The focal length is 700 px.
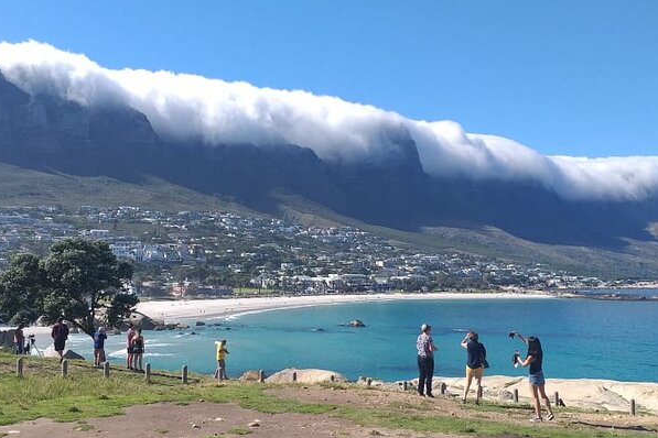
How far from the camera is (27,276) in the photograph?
3667cm

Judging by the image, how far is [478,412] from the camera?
55.1ft

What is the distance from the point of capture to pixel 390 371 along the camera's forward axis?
197 ft

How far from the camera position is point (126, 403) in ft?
53.1

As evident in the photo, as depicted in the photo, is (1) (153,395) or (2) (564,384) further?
(2) (564,384)

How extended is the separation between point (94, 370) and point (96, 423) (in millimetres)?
11028

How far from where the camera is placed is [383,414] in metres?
15.2

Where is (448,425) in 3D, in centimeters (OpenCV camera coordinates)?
(240, 416, 1403)

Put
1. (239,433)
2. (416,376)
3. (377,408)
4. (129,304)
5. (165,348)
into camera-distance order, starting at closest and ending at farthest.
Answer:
(239,433) < (377,408) < (129,304) < (416,376) < (165,348)

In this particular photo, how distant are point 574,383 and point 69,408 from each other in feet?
110

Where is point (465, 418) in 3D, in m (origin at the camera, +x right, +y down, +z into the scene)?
(2.99, 4.38, 15.27)

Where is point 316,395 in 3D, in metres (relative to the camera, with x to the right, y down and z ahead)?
(-0.32, 4.64, 18.26)

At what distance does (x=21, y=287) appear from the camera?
1446 inches

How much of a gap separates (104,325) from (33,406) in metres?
23.8

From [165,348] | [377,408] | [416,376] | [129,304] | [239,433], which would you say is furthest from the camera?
[165,348]

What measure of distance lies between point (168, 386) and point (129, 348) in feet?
16.4

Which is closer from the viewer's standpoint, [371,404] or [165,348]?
[371,404]

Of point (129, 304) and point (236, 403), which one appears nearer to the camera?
point (236, 403)

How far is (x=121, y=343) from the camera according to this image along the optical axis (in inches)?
2888

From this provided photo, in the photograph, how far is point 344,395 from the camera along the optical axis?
60.1 feet

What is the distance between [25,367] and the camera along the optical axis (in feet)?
74.4

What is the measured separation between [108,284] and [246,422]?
2551 centimetres

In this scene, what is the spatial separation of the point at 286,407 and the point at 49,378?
29.2 feet
